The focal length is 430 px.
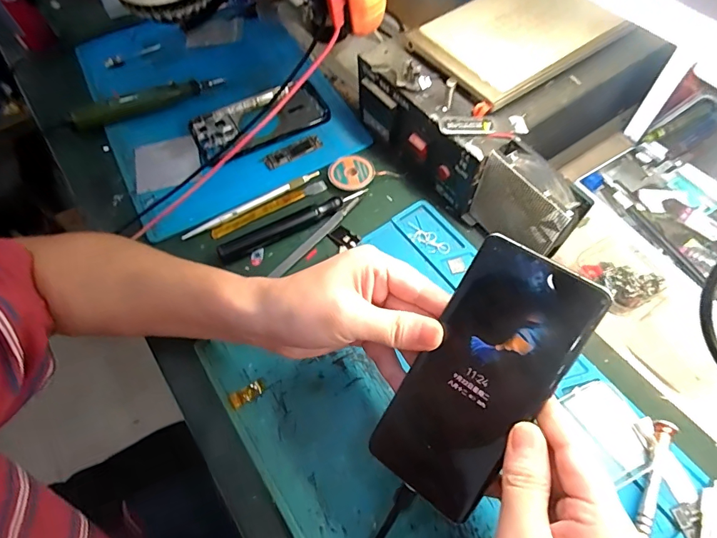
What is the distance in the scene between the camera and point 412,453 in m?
0.26

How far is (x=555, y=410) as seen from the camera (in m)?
0.23

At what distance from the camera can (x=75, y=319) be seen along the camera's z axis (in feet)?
1.07

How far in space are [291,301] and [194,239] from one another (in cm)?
19.3

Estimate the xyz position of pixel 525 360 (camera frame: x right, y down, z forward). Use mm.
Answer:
(91, 50, 233)

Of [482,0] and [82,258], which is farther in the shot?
[482,0]

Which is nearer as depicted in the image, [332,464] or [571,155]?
[332,464]

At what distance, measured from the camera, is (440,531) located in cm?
28.6

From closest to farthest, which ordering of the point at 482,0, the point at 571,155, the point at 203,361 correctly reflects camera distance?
the point at 203,361, the point at 482,0, the point at 571,155

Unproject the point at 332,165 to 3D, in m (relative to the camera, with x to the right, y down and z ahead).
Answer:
(-0.027, -0.106, 0.437)

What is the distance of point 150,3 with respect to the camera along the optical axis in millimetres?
367

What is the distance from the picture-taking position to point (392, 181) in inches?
17.21

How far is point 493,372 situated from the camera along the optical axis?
24.1cm

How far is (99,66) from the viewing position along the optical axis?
0.54 meters

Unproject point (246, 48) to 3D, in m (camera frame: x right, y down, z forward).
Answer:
(-0.143, -0.282, 0.547)

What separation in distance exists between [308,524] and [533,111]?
0.36m

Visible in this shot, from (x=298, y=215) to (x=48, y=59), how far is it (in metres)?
0.40

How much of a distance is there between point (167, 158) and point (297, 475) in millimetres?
347

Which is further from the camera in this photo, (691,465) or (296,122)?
(296,122)

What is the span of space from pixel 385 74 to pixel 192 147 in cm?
22.3

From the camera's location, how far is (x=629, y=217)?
40.5 cm

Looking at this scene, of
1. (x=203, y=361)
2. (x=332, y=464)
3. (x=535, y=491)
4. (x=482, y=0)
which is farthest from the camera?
(x=482, y=0)

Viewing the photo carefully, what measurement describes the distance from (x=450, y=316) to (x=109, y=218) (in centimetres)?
35.8
